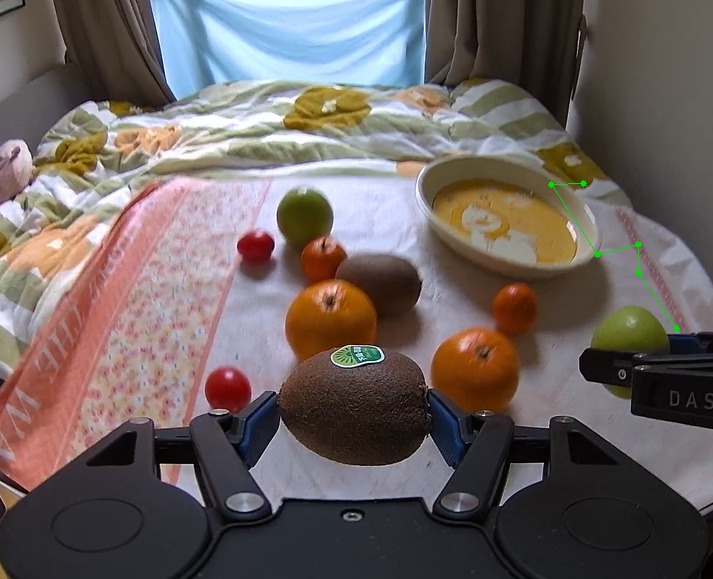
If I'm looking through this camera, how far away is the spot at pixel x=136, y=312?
approximately 28.8 cm
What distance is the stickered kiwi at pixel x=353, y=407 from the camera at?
approximately 12.0 cm
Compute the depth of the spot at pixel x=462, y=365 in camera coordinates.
approximately 20.6 cm
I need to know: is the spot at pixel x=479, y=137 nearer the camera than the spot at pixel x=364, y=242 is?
no
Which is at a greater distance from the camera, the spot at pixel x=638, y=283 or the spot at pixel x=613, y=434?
the spot at pixel x=638, y=283
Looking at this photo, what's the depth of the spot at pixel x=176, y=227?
approximately 37.1 cm
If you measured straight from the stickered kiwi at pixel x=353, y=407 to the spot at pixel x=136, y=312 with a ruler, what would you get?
approximately 26.1 cm
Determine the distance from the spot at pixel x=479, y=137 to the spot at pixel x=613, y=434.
approximately 82.0 cm
